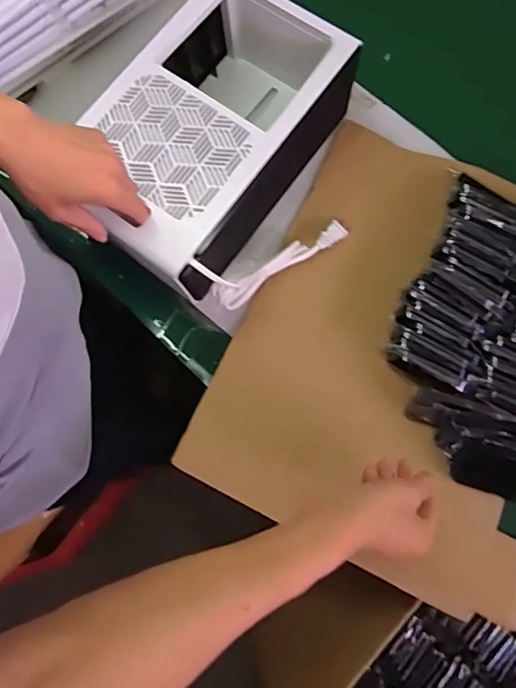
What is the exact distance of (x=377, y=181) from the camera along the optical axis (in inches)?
26.39

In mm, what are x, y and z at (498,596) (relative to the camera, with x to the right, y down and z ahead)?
(253, 259, 584)

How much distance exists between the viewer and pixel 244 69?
70.3cm

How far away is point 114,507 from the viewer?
1363mm

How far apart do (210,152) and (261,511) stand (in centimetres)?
39.3

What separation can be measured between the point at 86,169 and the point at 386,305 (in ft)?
1.343

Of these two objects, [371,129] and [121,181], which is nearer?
[121,181]

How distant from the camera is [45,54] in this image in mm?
659

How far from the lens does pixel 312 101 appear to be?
21.09 inches

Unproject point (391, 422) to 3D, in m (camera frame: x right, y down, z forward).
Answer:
(0.160, 0.089, 0.636)

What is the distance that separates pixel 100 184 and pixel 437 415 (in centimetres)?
43.2

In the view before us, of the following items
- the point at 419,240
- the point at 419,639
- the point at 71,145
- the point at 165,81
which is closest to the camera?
the point at 71,145

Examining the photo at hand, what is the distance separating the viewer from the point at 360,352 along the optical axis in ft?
2.199

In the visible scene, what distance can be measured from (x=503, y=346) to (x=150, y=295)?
16.93 inches

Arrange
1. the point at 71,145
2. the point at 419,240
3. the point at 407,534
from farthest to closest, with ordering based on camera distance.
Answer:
the point at 419,240, the point at 407,534, the point at 71,145

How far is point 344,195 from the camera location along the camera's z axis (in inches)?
26.66

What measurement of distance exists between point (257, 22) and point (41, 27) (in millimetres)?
288

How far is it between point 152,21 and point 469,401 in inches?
27.93

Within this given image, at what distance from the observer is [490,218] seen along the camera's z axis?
23.33 inches

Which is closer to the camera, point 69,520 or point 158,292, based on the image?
point 158,292

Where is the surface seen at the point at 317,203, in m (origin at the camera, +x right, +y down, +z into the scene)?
(0.081, -0.193, 0.678)

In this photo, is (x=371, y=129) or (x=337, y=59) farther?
(x=371, y=129)

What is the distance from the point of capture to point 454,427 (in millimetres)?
574
